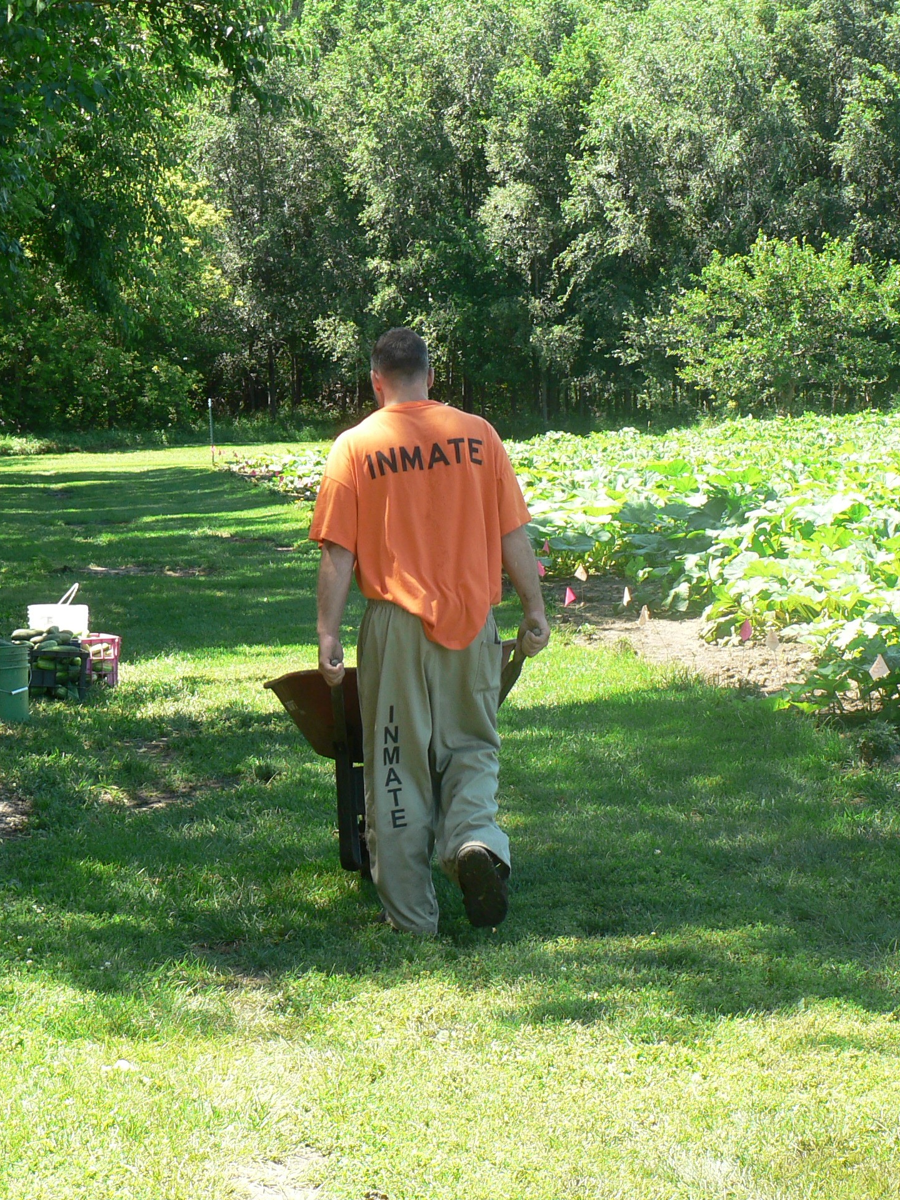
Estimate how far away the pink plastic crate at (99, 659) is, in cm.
1995.3
